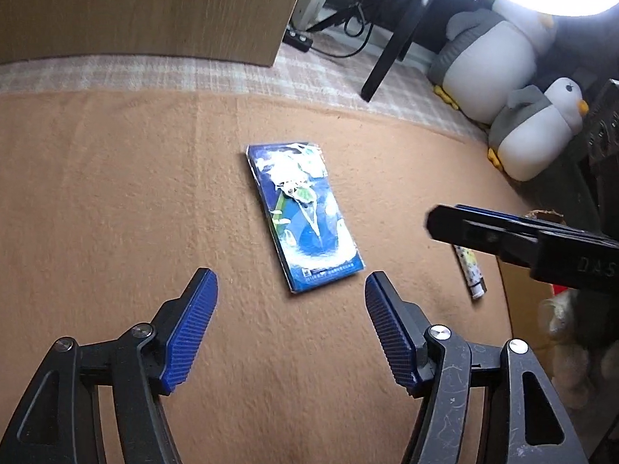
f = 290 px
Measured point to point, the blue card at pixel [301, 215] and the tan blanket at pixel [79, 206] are 0.150 m apart.
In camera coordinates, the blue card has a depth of 0.198 m.
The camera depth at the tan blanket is 0.147 m.
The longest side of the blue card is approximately 0.109 m.
